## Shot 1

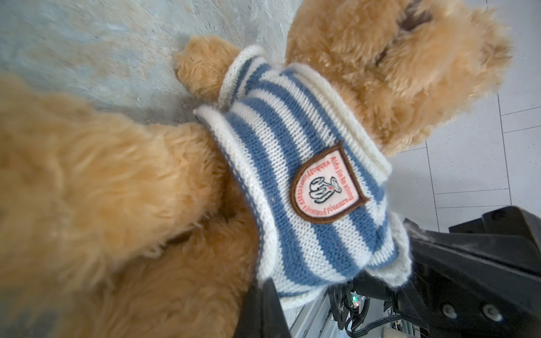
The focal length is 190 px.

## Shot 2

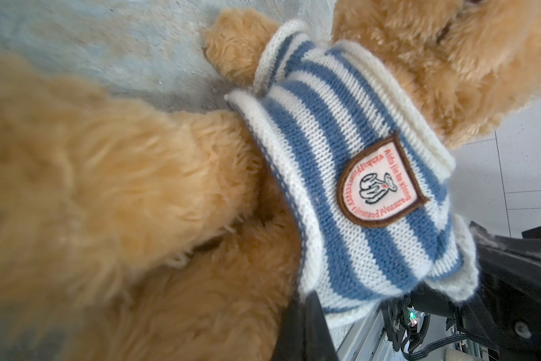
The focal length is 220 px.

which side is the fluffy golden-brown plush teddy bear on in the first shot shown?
Left

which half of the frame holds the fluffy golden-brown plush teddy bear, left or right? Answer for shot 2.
Left

